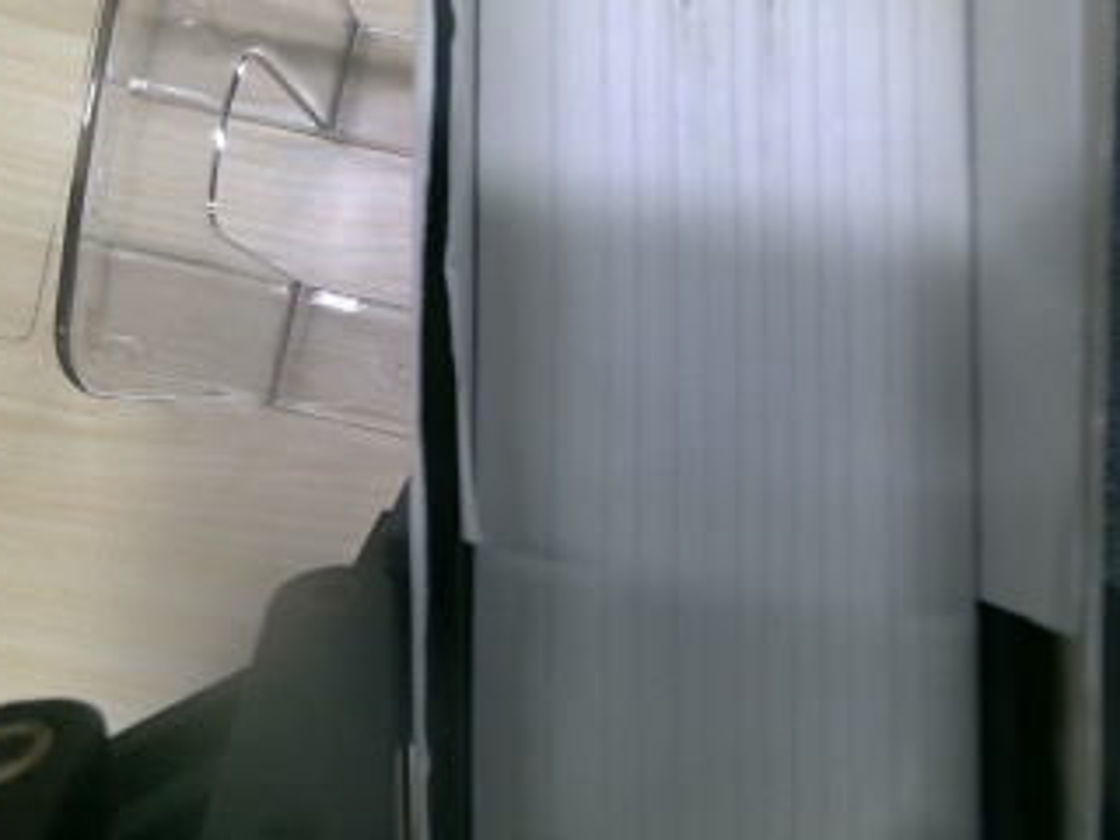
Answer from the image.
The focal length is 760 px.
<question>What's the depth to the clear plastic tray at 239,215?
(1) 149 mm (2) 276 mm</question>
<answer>(2)</answer>
